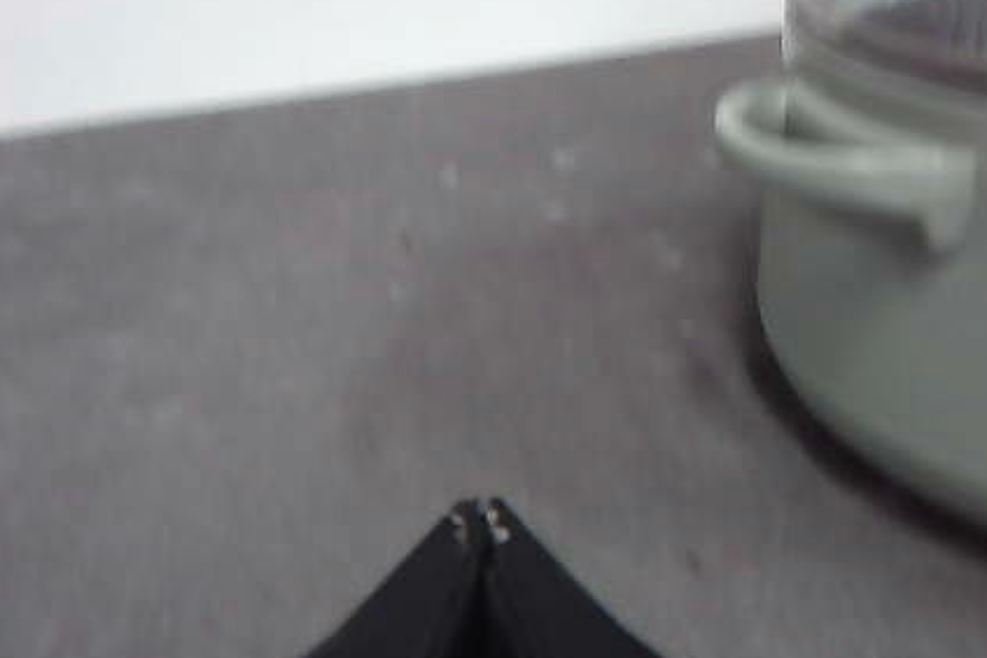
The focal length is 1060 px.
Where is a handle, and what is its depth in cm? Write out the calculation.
Position in the image: (869, 169)
Opposite edges: (717, 106), (971, 207)
Apparent span = √((971 − 717)² + (207 − 106)²) = 273 px
True span ≈ 6.9 cm
Distance from the camera = focal length × true span ÷ apparent span = 1060 × 6.9 ÷ 273 = 26.8 cm
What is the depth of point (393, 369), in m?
0.428
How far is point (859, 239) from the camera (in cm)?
28.7
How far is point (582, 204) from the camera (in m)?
0.554
